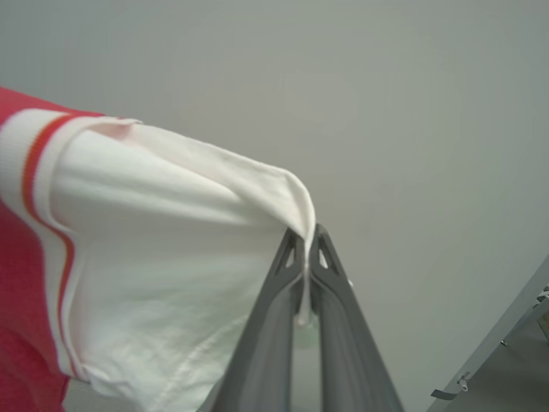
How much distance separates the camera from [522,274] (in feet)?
1.202

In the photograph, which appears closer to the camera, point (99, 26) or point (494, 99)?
point (494, 99)

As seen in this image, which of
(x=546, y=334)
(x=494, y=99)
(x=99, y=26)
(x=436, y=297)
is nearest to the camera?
(x=494, y=99)

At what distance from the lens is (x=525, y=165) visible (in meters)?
0.314

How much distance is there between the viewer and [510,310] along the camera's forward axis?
0.393m

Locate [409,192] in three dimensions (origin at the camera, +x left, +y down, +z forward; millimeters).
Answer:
(-179, -17, 358)

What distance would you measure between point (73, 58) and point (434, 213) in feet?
1.726

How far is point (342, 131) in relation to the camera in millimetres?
347

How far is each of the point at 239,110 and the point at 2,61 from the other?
1.171ft

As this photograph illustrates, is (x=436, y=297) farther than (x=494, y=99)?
Yes

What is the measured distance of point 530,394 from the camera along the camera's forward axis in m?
0.968

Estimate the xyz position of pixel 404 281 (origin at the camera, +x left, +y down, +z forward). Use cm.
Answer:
(-19.7, 11.6, 41.1)

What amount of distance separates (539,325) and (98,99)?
1742 millimetres

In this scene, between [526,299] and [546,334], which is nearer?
[526,299]

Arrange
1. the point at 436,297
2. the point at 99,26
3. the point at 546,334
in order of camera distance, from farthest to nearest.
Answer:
the point at 546,334 → the point at 436,297 → the point at 99,26

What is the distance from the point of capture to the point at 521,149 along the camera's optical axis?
0.310 meters

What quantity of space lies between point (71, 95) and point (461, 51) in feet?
1.660

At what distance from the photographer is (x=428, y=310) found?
1.382ft

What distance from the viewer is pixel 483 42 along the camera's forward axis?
0.911ft

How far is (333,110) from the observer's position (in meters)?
0.340

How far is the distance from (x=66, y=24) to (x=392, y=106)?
1.393 ft

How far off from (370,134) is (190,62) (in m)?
0.242

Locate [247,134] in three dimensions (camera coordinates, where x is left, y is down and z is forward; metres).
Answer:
(0.034, -0.095, 0.375)
